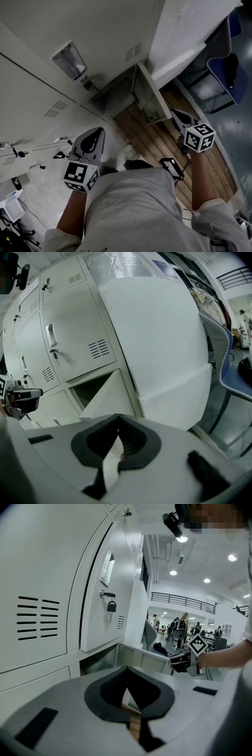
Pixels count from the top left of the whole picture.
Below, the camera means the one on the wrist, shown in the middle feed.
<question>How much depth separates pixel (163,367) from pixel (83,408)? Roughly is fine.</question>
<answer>About 51 millimetres.</answer>
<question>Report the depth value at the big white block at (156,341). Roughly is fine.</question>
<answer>About 267 millimetres.</answer>
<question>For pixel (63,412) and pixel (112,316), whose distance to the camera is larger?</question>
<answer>Pixel (63,412).</answer>
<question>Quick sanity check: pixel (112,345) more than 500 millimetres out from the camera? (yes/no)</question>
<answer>No.</answer>
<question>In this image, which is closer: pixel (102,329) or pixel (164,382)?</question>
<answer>Pixel (102,329).</answer>
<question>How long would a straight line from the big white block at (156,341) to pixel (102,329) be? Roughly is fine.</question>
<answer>About 218 millimetres.</answer>
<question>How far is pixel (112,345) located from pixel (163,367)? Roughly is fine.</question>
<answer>About 226 millimetres.</answer>
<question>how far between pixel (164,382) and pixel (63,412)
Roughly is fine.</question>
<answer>About 551 millimetres.</answer>
